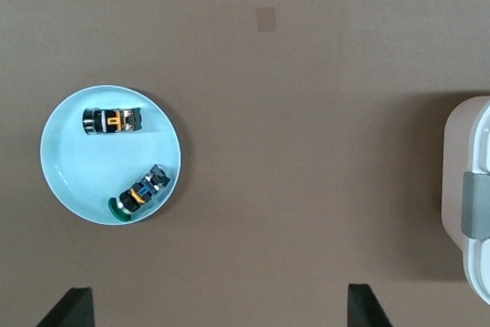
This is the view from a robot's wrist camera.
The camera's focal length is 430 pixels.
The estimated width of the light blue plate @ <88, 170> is 18.6 centimetres.
